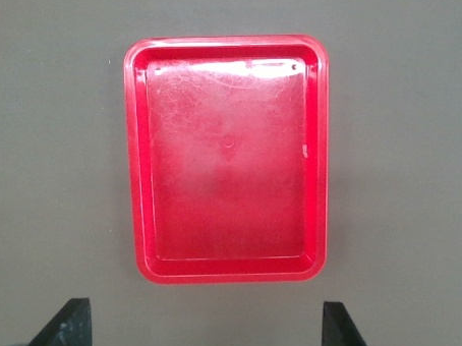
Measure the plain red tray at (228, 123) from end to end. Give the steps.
Physical size ≈ 33.2 cm
Edges: (225, 36), (231, 281)
Apparent size = √((231 − 225)² + (281 − 36)²) = 245 px
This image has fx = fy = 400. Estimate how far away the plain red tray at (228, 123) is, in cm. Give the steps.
Depth = focal length × physical size ÷ apparent size = 400 × 33.2 ÷ 245 = 54.2 cm
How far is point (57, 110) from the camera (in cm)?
54.5
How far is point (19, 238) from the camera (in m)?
0.572
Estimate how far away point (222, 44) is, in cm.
51.1
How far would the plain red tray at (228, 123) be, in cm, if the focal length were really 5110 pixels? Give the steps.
Depth = focal length × physical size ÷ apparent size = 5110 × 33.2 ÷ 245 = 692.5 cm
